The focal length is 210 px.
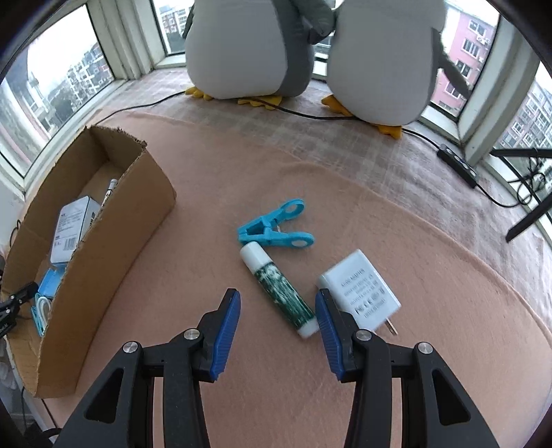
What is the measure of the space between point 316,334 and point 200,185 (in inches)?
6.02

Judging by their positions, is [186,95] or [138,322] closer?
[138,322]

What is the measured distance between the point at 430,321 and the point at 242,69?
30.6cm

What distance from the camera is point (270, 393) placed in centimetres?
11.3

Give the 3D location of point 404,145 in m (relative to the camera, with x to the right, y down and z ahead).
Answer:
(0.149, -0.110, 0.199)

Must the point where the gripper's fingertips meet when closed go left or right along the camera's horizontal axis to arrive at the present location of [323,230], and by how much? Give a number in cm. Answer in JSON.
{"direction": "right", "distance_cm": 3.3}

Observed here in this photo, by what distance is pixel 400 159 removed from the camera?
0.621ft

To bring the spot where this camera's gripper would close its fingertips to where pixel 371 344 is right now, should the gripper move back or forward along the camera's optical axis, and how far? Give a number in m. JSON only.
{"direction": "back", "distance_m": 0.060}

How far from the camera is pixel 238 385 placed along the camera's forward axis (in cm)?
11.6

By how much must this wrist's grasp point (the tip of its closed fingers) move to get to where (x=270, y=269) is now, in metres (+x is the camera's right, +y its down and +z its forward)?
(-0.005, -0.017, 0.004)

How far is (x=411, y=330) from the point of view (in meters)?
0.124

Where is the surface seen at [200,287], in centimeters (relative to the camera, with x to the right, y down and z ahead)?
(-5.4, 3.4, 14.3)

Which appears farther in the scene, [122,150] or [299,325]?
[122,150]

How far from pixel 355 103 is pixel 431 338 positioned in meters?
0.238

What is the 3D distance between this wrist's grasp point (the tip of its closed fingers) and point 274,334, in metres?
0.026

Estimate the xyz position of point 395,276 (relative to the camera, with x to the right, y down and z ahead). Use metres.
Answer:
(0.089, 0.028, 0.141)

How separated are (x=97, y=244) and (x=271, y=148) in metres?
0.170

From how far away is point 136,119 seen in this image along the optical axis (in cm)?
24.1

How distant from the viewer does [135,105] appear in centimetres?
26.9

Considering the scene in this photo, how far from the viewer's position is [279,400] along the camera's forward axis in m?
0.111

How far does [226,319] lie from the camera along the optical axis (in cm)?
8.8

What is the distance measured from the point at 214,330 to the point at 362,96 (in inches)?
9.40

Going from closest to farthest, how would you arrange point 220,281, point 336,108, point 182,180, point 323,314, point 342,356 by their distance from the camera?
1. point 342,356
2. point 323,314
3. point 220,281
4. point 182,180
5. point 336,108

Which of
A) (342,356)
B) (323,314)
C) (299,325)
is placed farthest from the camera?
(299,325)

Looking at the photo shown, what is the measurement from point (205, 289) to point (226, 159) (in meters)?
0.122

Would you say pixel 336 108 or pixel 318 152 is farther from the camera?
pixel 336 108

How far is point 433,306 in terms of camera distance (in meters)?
0.129
